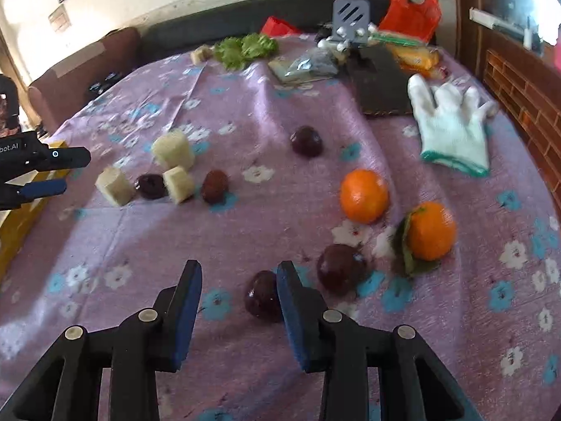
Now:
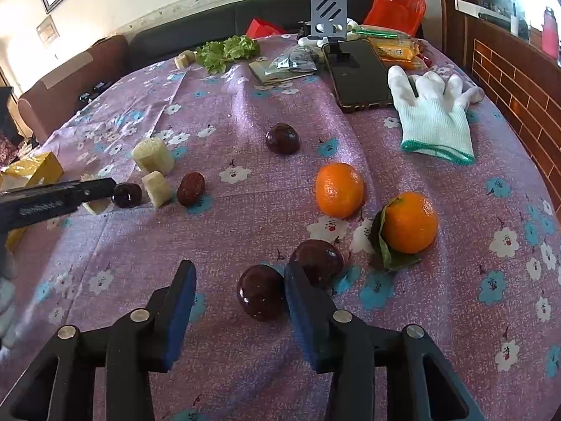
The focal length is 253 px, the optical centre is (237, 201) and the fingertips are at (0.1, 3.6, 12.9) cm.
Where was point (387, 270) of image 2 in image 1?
[408, 276]
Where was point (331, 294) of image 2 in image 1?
[354, 297]
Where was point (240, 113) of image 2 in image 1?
[262, 113]
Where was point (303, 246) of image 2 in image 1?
[330, 249]
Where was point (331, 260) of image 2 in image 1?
[356, 264]
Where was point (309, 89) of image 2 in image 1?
[330, 92]
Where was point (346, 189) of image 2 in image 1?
[372, 195]
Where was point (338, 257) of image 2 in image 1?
[363, 261]
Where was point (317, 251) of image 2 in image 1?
[343, 255]
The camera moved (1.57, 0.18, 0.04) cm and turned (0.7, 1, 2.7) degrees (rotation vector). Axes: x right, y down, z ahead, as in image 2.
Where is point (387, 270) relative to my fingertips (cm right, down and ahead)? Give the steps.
In image 1: (408, 276)
Lens distortion: too large to triangulate
Estimated depth ≈ 12.1 cm
Right of the camera ≈ 8.5 cm
Down from the camera ≈ 3.9 cm
From the fingertips = (right, down, depth) - fingertips = (8.5, 3.9, 12.1) - (0.1, 3.6, 12.9) = (8.4, 0.3, -0.8) cm
Between the fingers? no
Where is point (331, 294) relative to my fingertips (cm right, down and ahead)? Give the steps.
In image 1: (354, 297)
Lens distortion: too large to triangulate
Estimated depth ≈ 12.5 cm
Right of the camera ≈ 5.1 cm
Down from the camera ≈ 5.1 cm
From the fingertips = (right, down, depth) - fingertips = (5.1, 5.1, 12.5) - (0.1, 3.6, 12.9) = (5.0, 1.5, -0.4) cm
Between the fingers? no
